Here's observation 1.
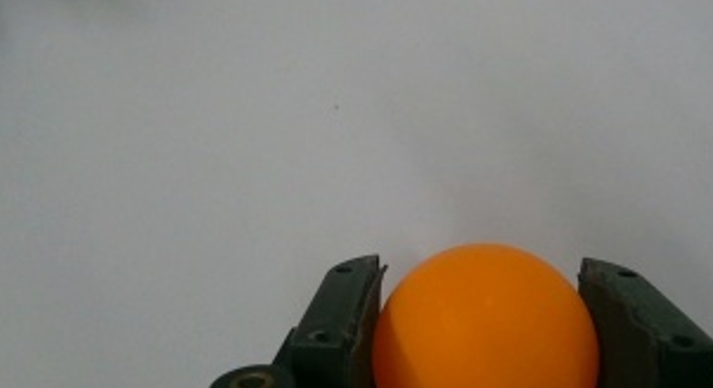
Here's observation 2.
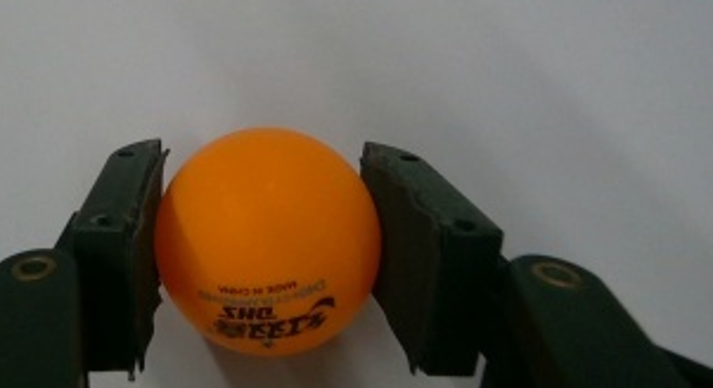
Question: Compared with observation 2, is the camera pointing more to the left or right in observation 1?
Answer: left

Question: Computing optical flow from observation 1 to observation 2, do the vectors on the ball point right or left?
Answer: left

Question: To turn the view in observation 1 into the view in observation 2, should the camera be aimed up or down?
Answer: down

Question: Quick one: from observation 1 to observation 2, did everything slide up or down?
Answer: up

